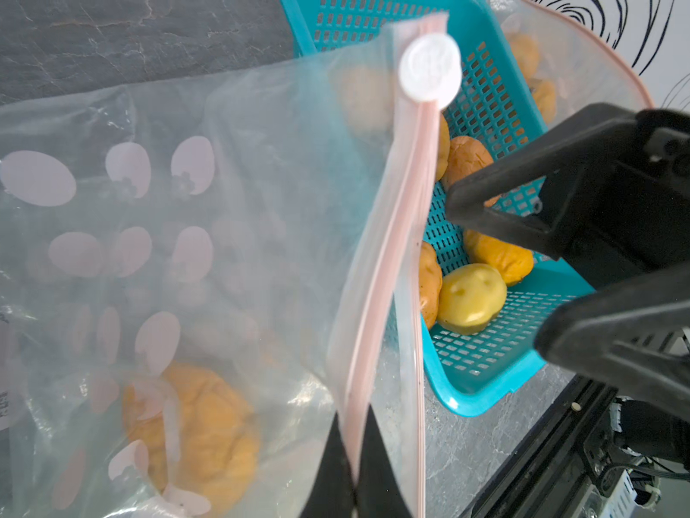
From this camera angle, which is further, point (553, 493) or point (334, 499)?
point (553, 493)

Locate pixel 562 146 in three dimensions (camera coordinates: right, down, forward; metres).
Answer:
(0.087, -0.042, 0.113)

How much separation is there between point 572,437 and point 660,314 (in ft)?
1.385

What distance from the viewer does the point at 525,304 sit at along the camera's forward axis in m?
0.304

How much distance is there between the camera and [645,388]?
0.080 m

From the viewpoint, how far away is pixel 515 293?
1.106ft

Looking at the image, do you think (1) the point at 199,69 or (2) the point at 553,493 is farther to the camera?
(2) the point at 553,493

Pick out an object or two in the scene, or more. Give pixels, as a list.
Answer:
- zipper bag [164, 251]

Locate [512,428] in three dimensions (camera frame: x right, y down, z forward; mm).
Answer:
(196, 186, 332)

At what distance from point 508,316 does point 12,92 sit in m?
0.455

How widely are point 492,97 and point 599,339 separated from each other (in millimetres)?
357

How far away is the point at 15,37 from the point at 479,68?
43.5cm

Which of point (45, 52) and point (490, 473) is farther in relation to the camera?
point (490, 473)

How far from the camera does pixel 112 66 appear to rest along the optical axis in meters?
0.257

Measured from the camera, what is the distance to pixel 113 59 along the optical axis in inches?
10.18

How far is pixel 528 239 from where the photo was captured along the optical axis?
5.55 inches

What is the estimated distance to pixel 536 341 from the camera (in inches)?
2.96

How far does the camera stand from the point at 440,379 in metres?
0.189
